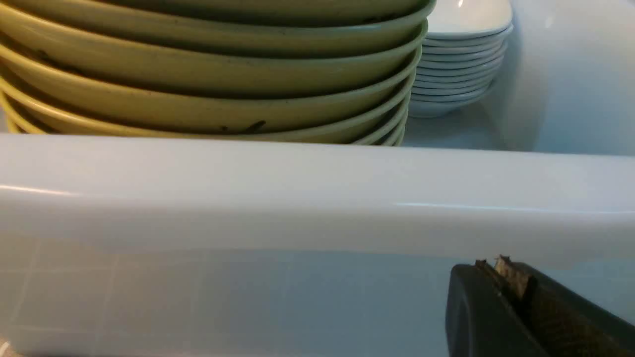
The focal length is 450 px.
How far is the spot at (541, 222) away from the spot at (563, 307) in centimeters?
3.8

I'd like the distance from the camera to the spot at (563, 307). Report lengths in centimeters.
8.4

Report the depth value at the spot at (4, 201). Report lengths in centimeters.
11.2

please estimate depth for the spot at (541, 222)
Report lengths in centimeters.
11.7

